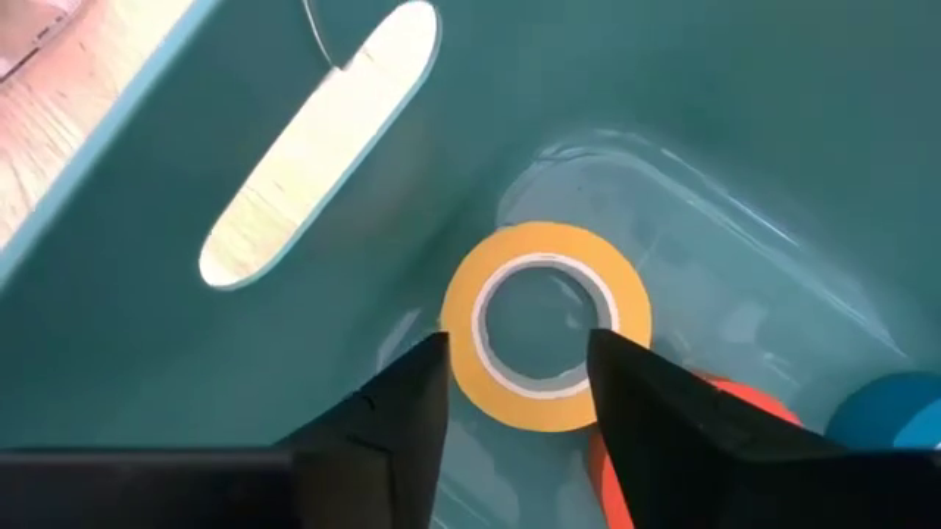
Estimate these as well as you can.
With left and right reversed by mistake, which of the yellow tape roll at 547,324 or the blue roll at 897,419 would be picked as 'the one on the left'?
=> The blue roll
Because of the blue roll at 897,419, which side of the frame is the safe lane, left or right?
=> Left
